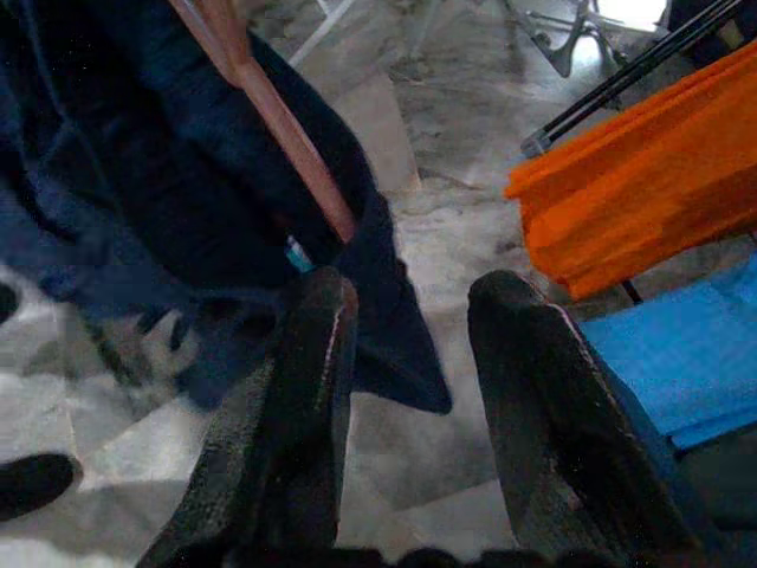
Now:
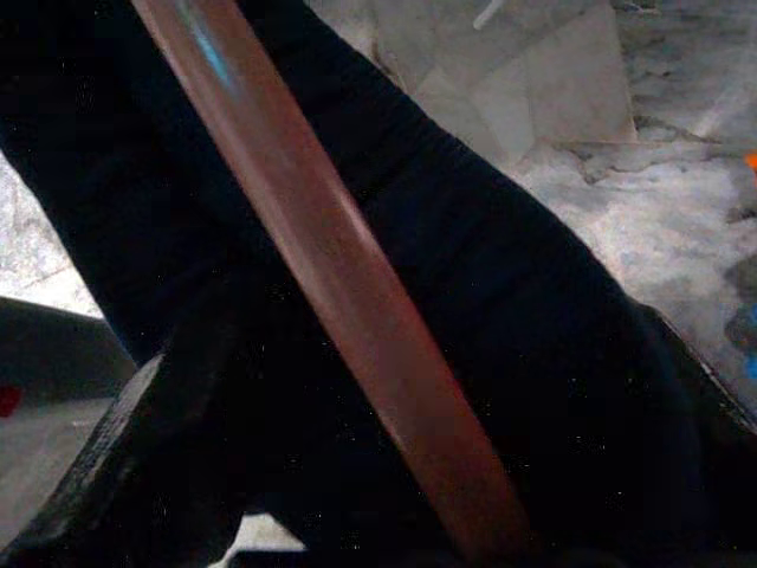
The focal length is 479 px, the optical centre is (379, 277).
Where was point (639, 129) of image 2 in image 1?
[423, 179]
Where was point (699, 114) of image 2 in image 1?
[466, 166]
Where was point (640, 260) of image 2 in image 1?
[437, 290]
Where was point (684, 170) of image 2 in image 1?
[461, 213]
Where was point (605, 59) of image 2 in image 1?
[389, 121]
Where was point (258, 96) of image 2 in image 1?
moved
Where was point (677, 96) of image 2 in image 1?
[448, 152]
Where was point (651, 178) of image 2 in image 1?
[437, 219]
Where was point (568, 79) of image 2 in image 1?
[361, 137]
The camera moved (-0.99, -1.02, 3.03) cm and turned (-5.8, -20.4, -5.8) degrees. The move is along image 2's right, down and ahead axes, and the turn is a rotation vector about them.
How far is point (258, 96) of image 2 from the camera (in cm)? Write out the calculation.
Match in image 1: it moved, so can't triangulate
Depth ≈ 6.1 cm
